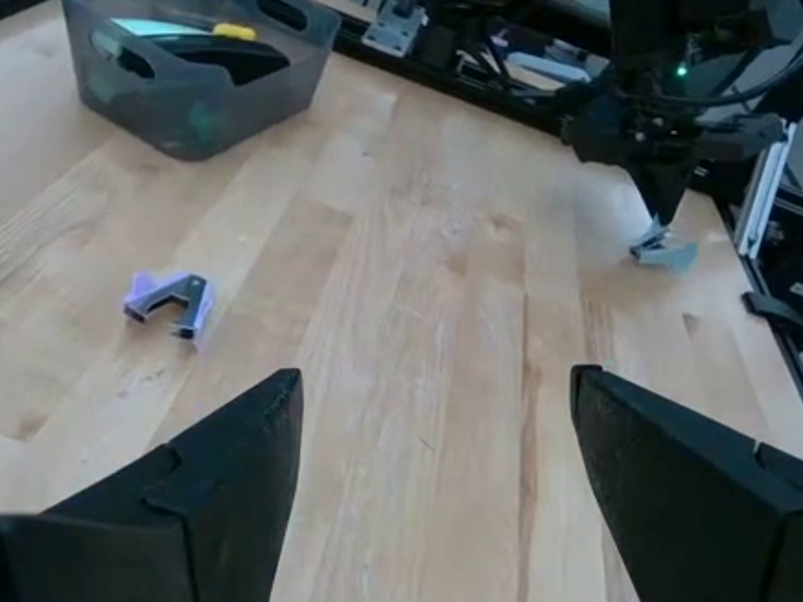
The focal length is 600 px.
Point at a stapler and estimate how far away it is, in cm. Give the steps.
Pixel: (185, 289)
Opposite edges: (131, 285), (207, 313)
Size in pixels = √((207 − 131)² + (313 − 285)²) = 81 px
Physical size ≈ 4.2 cm
Distance = focal length × physical size / size in pixels = 600 × 4.2 / 81 = 31.1 cm
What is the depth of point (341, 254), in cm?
41.5
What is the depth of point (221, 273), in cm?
37.0
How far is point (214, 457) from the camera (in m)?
0.071
